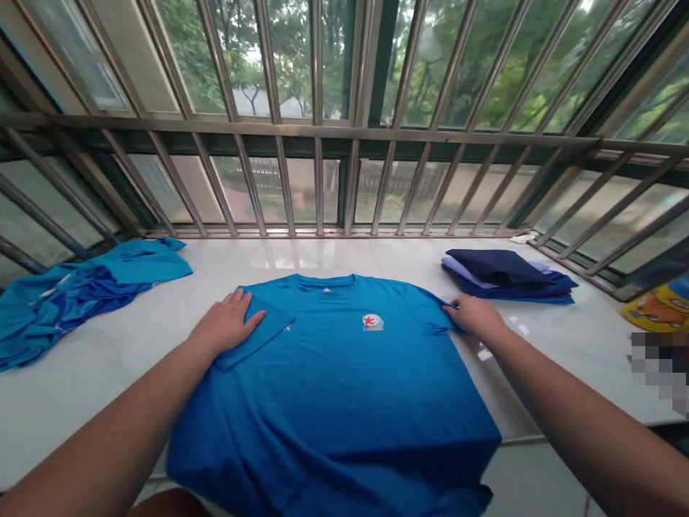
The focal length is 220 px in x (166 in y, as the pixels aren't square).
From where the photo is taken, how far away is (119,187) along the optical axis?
68.8 cm

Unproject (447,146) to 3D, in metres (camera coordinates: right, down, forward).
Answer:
(0.288, -0.416, 0.604)

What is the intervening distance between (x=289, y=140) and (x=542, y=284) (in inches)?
31.86

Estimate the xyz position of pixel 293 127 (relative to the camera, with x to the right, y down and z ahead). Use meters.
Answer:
(-0.122, -0.413, 0.512)

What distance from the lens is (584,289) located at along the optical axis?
0.698 meters

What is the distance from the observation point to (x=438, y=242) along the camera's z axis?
2.764 ft

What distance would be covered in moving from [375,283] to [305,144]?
0.551 m

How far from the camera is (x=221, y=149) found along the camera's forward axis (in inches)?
23.30

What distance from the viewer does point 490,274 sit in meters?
0.526

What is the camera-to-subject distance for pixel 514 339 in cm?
35.4

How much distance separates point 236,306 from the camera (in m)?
0.513

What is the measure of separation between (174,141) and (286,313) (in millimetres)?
670

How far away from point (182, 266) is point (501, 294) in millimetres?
850

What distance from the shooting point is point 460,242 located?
2.811 feet

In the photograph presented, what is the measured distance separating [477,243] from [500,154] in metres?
0.402

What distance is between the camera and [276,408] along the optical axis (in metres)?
0.356

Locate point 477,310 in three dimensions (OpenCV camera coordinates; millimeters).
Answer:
(259, 134, 440)

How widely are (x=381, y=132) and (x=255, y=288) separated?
24.43 inches
